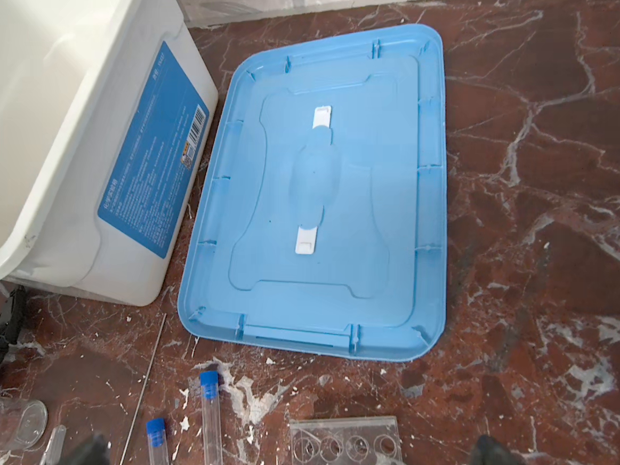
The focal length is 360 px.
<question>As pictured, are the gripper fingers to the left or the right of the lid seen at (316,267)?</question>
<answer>left</answer>
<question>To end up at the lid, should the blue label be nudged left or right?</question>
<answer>right</answer>
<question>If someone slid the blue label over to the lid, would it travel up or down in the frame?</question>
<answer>down</answer>
